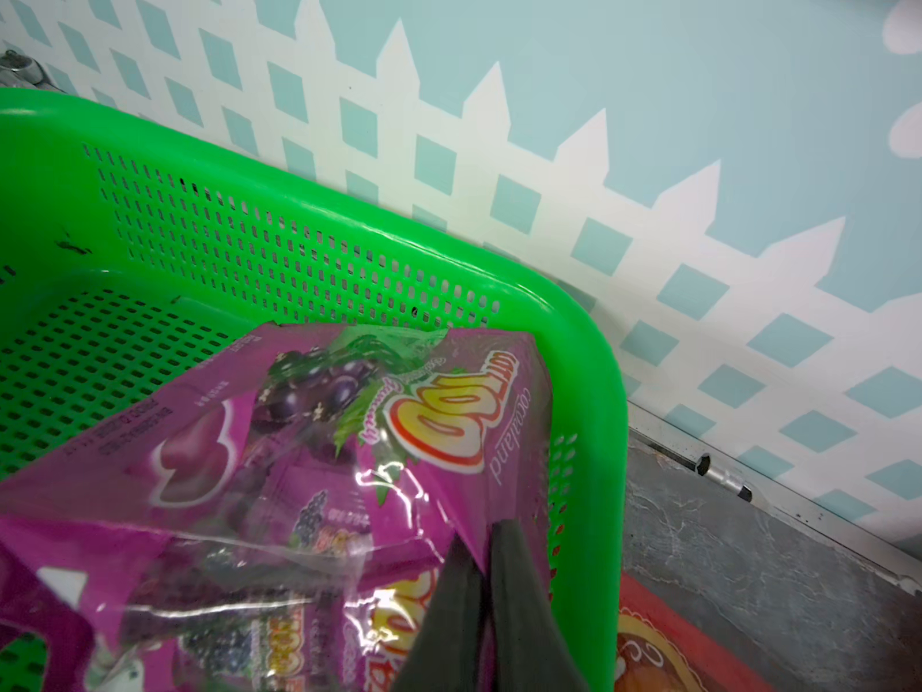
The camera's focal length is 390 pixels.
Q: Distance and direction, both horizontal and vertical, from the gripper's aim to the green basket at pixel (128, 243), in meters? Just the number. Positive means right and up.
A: (-0.239, 0.025)
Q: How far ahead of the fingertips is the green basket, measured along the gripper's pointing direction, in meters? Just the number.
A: 0.189
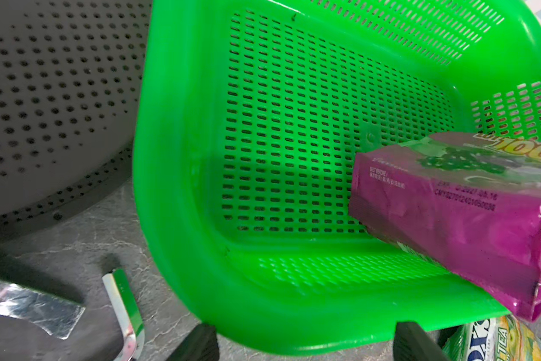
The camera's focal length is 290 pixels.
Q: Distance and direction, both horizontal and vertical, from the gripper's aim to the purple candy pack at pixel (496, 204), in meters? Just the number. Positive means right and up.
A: (0.104, 0.007)
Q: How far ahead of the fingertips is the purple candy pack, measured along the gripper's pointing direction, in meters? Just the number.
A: 0.069
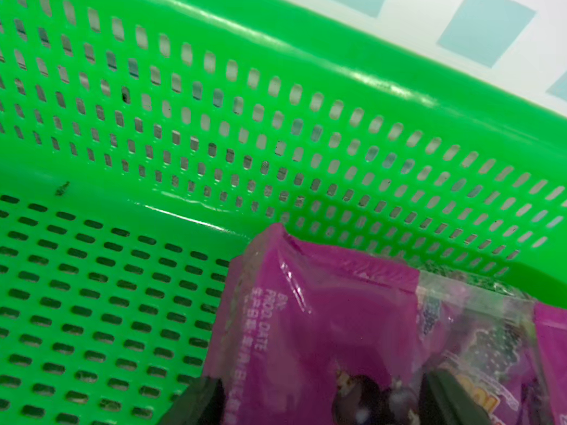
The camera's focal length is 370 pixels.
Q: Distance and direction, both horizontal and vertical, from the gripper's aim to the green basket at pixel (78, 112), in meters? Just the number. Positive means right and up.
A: (-0.100, 0.051)
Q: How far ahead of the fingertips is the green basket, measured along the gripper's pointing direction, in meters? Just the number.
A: 0.083
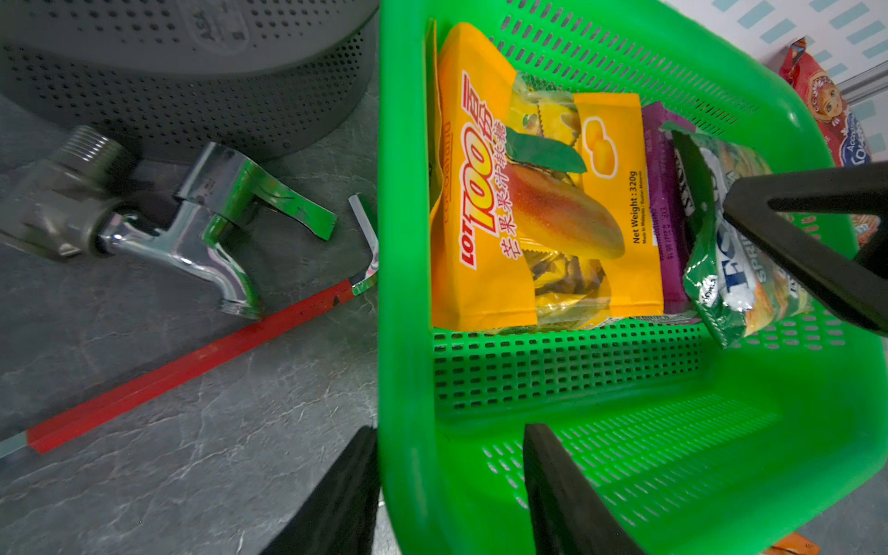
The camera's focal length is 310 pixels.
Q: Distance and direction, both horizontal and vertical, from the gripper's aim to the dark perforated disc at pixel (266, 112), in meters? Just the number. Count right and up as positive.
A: (-0.103, 0.083)
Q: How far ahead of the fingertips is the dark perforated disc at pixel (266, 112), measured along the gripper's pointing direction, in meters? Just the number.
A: 0.134
